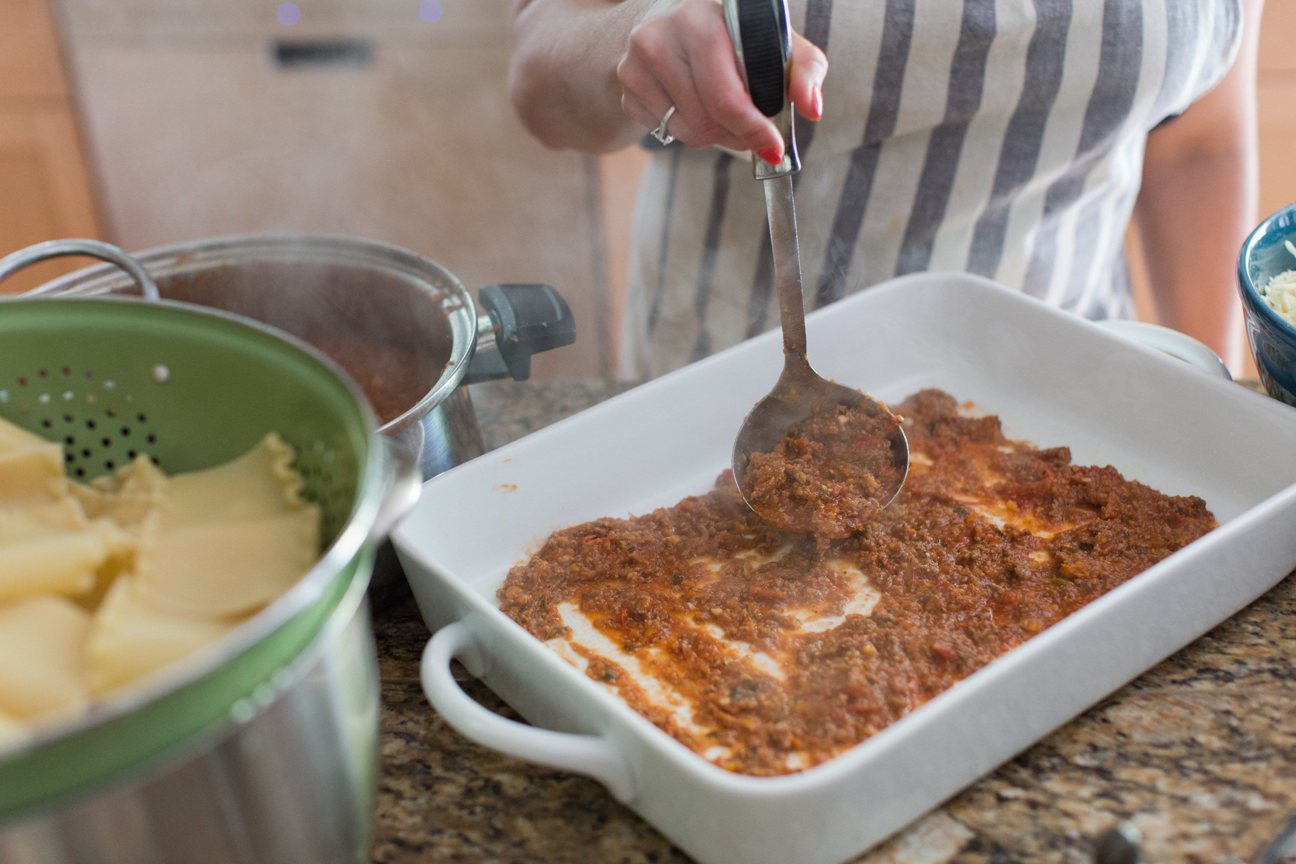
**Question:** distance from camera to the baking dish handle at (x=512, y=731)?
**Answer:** 57.7 centimeters.

